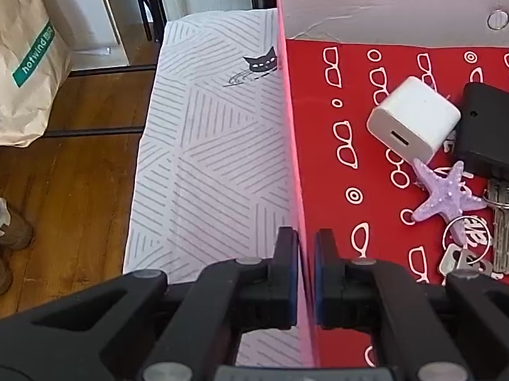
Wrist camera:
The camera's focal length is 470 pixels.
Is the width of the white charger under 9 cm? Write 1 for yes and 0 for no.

1

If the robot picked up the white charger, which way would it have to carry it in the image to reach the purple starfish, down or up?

Down.

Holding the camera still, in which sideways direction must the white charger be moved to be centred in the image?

Left.

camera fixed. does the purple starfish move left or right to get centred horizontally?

Left.

